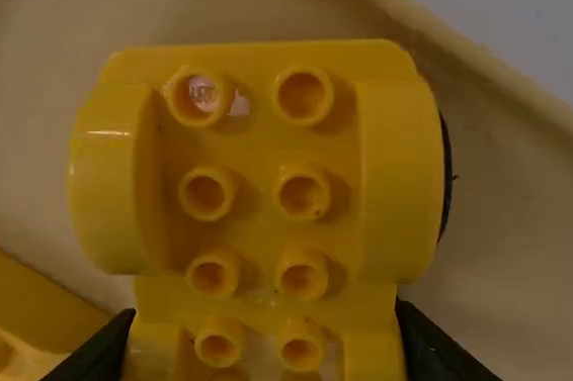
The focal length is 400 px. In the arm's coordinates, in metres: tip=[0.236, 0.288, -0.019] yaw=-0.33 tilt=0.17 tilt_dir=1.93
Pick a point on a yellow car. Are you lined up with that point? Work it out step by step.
Yellow car: at (255, 171)
Where the gripper would land: (264, 326)
Offset right in the image ≈ 0.001 m
Offset up in the image ≈ 0.045 m
Image right, in the arm's axes = (cos(yaw), sin(yaw)) = (cos(-0.33), sin(-0.33)) = (0.946, -0.324)
Image up, in the arm's axes = (-sin(yaw), cos(yaw)) = (0.324, 0.946)
Move = offset right * image right + offset up * image up = 0.001 * (0.946, -0.324) + 0.045 * (0.324, 0.946) = (0.016, 0.042) m
Goal = tip + move = (0.236, 0.288) + (0.016, 0.042) = (0.252, 0.330) m
Distance to move = sqrt(0.016^2 + 0.042^2) = 0.045 m
Lined up (within 0.02 m)? 0.045 >= 0.02, so no
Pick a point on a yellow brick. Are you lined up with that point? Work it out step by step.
Yellow brick: at (6, 317)
Where the gripper would land: (264, 326)
Offset right in the image ≈ -0.059 m
Offset up in the image ≈ 0.005 m
Image right, in the arm's axes = (cos(yaw), sin(yaw)) = (cos(-0.33), sin(-0.33)) = (0.946, -0.324)
Image up, in the arm's axes = (-sin(yaw), cos(yaw)) = (0.324, 0.946)
Move = offset right * image right + offset up * image up = -0.059 * (0.946, -0.324) + 0.005 * (0.324, 0.946) = (-0.054, 0.024) m
Goal = tip + move = (0.236, 0.288) + (-0.054, 0.024) = (0.182, 0.312) m
Distance to move = sqrt((-0.054)^2 + 0.024^2) = 0.059 m
Lined up (within 0.02 m)? 0.059 >= 0.02, so no
